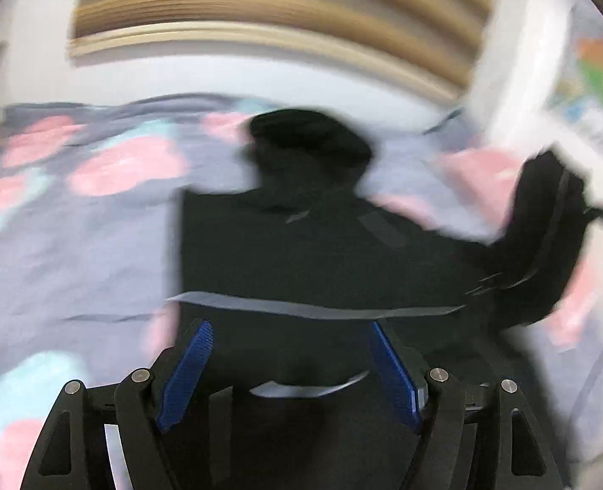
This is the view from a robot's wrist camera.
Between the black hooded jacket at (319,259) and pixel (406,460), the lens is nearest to pixel (406,460).
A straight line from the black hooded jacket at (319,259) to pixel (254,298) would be 10 centimeters long.
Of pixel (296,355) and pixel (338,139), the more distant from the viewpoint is pixel (338,139).
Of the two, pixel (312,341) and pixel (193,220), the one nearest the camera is pixel (312,341).
